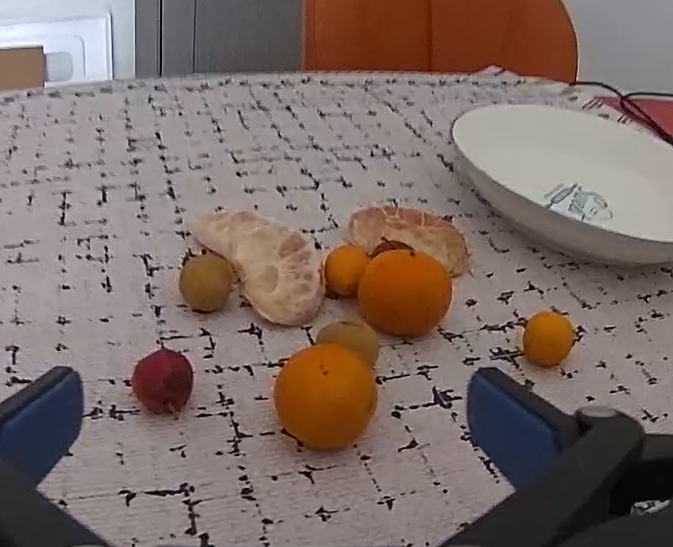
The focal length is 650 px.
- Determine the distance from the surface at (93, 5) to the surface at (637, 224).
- Close to 1.584 m.
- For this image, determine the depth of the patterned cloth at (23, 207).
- 0.351 m or so.
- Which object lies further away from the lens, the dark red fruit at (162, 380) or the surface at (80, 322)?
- The surface at (80, 322), I'd say.
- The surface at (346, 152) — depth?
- Roughly 0.458 m.
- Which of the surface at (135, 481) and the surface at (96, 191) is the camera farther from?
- The surface at (96, 191) is deeper.
